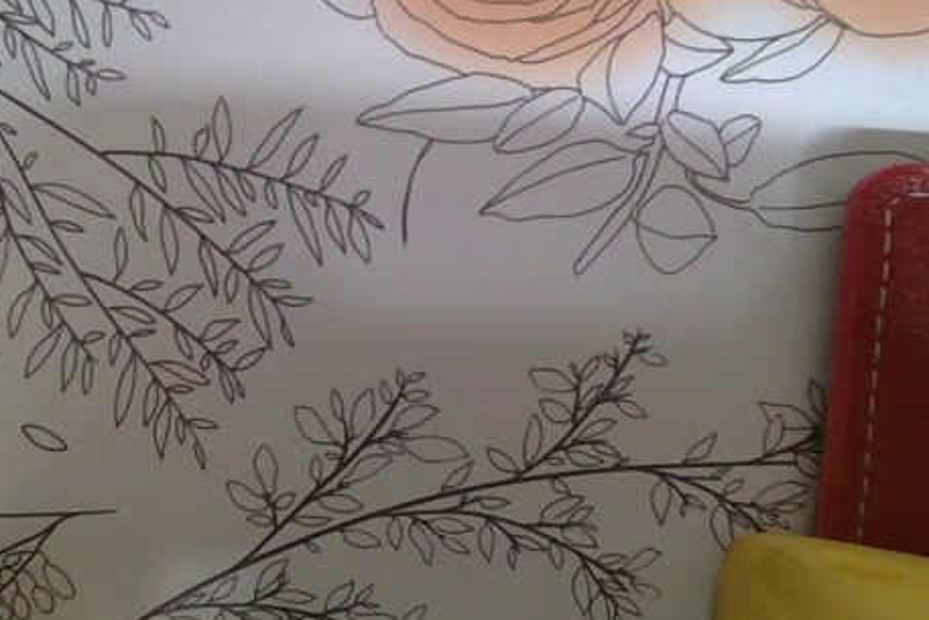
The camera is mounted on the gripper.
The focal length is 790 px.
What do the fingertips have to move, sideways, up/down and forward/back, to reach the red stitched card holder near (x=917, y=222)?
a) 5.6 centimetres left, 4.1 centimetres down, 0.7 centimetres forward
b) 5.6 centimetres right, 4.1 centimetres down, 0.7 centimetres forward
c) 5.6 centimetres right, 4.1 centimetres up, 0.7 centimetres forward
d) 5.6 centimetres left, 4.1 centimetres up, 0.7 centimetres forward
c
